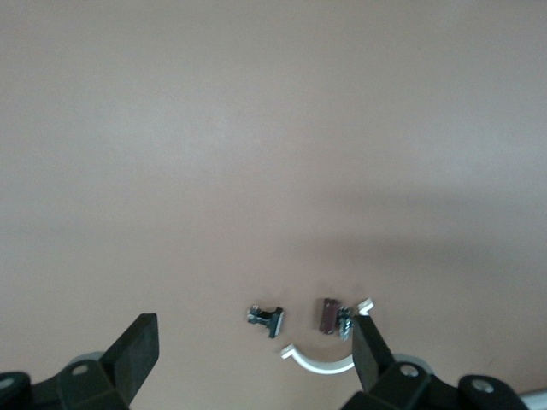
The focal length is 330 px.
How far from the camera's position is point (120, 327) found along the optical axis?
663 mm

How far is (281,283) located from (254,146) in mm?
262

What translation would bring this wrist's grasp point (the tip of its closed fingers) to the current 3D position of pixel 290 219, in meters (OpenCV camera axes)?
(0.036, -0.041, 0.454)

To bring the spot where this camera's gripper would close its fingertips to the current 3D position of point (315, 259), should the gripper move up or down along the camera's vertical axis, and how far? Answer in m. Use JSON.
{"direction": "down", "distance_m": 0.033}

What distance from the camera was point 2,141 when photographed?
624mm

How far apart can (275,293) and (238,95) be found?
37.5 centimetres

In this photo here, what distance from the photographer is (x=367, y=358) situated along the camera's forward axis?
129mm

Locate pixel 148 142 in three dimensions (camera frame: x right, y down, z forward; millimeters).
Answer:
(-237, -123, 612)

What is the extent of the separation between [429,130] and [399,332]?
38.4 cm

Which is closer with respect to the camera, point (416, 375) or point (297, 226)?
point (416, 375)

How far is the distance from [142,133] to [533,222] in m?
0.736

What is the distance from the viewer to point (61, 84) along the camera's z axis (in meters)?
0.605

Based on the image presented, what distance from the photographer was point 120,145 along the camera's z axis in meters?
0.615

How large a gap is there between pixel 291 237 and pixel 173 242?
0.736 feet

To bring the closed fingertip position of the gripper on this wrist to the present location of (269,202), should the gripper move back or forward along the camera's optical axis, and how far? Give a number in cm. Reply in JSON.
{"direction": "forward", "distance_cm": 45.1}

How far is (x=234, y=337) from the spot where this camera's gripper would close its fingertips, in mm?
531

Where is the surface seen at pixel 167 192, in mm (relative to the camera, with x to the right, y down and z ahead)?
(-205, -30, 622)

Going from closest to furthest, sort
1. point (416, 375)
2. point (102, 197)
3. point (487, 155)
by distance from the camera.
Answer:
point (416, 375), point (487, 155), point (102, 197)

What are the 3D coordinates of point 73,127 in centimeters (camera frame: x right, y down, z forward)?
(-37.8, -15.2, 61.4)

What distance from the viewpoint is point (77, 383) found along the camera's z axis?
97mm

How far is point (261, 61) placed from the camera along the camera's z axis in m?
0.583

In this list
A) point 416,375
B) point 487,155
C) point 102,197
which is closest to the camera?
point 416,375

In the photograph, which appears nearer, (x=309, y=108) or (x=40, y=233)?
(x=309, y=108)

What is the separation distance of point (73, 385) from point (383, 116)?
59.0 centimetres

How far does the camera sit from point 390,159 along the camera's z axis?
1.952 ft

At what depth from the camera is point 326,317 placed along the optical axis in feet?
2.012
